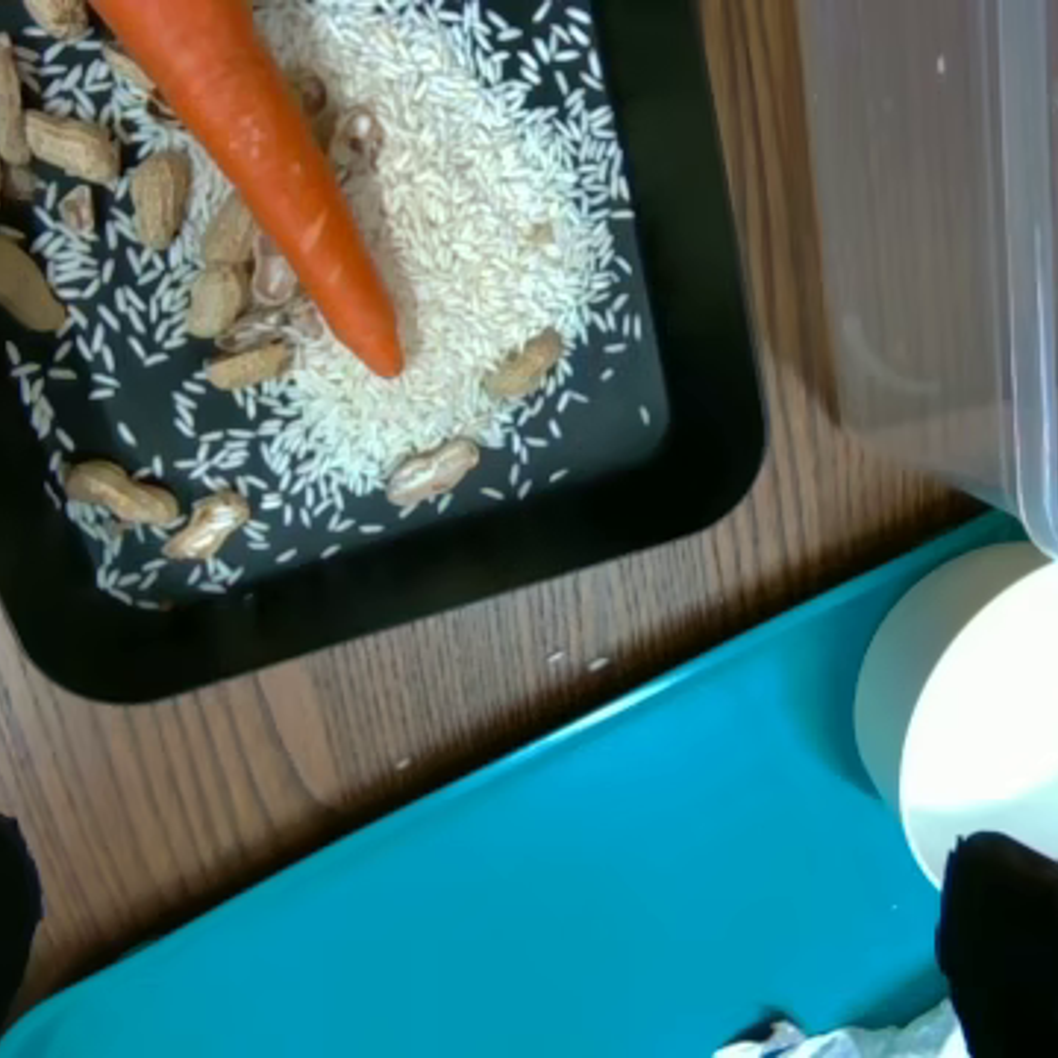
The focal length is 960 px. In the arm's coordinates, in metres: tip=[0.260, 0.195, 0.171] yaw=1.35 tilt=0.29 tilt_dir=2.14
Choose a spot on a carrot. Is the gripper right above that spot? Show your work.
Carrot: pixel (224, 86)
Spot straight below the gripper: (357, 495)
Offset right in the picture ≈ -0.029 m
Offset up in the picture ≈ 0.096 m
Picture right, in the arm's axes = (cos(yaw), sin(yaw)) = (cos(1.35), sin(1.35)) = (0.219, 0.976)
Picture up, in the arm's axes = (-sin(yaw), cos(yaw)) = (-0.976, 0.219)
Move = offset right × picture right + offset up × picture up = -0.029 × (0.219, 0.976) + 0.096 × (-0.976, 0.219) = (-0.100, -0.007) m
Goal = tip + move = (0.260, 0.195) + (-0.100, -0.007) = (0.160, 0.188) m
Length of the move = √((-0.100)² + (-0.007)²) = 0.100 m
Lined up (within 0.02 m)? 0.100 ≥ 0.02, so no
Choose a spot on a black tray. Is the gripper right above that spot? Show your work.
Black tray: pixel (124, 656)
Spot straight below the gripper: (357, 495)
Offset right in the picture ≈ -0.062 m
Offset up in the picture ≈ -0.036 m
Picture right, in the arm's axes = (cos(yaw), sin(yaw)) = (cos(1.35), sin(1.35)) = (0.219, 0.976)
Picture up, in the arm's axes = (-sin(yaw), cos(yaw)) = (-0.976, 0.219)
Move = offset right × picture right + offset up × picture up = -0.062 × (0.219, 0.976) + (-0.036) × (-0.976, 0.219) = (0.022, -0.068) m
Goal = tip + move = (0.260, 0.195) + (0.022, -0.068) = (0.282, 0.127) m
Length of the move = √(0.022² + (-0.068)²) = 0.071 m
Lined up (within 0.02 m)? 0.071 ≥ 0.02, so no
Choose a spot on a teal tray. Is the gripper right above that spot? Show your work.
Teal tray: pixel (653, 886)
Spot straight below the gripper: (357, 495)
Offset right in the picture ≈ 0.094 m
Offset up in the picture ≈ -0.136 m
Picture right, in the arm's axes = (cos(yaw), sin(yaw)) = (cos(1.35), sin(1.35)) = (0.219, 0.976)
Picture up, in the arm's axes = (-sin(yaw), cos(yaw)) = (-0.976, 0.219)
Move = offset right × picture right + offset up × picture up = 0.094 × (0.219, 0.976) + (-0.136) × (-0.976, 0.219) = (0.153, 0.062) m
Goal = tip + move = (0.260, 0.195) + (0.153, 0.062) = (0.413, 0.257) m
Length of the move = √(0.153² + 0.062²) = 0.165 m
Lined up (within 0.02 m)? 0.165 ≥ 0.02, so no
